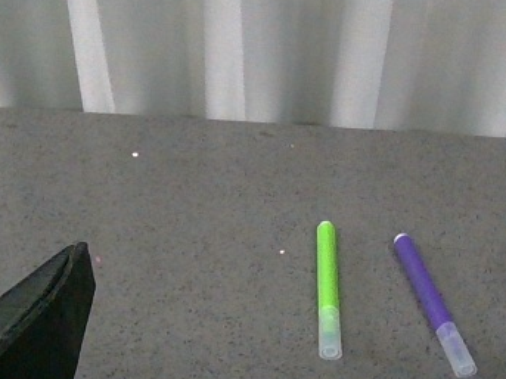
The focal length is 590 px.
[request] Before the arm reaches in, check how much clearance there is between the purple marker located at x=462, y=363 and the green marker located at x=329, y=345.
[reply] 49 millimeters.
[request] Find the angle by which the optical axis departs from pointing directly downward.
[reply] 54 degrees.
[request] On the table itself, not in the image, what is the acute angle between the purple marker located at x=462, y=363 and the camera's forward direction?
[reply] 10 degrees.
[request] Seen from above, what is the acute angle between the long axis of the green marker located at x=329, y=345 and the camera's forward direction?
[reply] 4 degrees.
